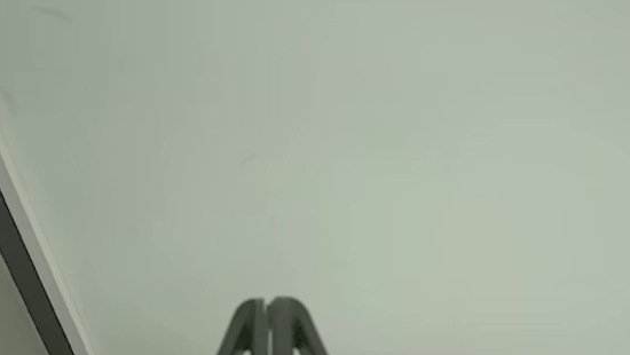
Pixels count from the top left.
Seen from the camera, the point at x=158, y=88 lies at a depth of 66.2 centimeters.
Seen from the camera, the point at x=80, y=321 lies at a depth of 76.9 centimeters.
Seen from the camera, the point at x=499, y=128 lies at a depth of 67.0 centimeters.
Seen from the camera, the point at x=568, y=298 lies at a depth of 73.4 centimeters.
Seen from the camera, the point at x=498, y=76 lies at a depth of 65.1 centimeters.
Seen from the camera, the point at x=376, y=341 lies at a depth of 76.5 centimeters.
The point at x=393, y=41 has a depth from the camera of 64.3 centimeters.
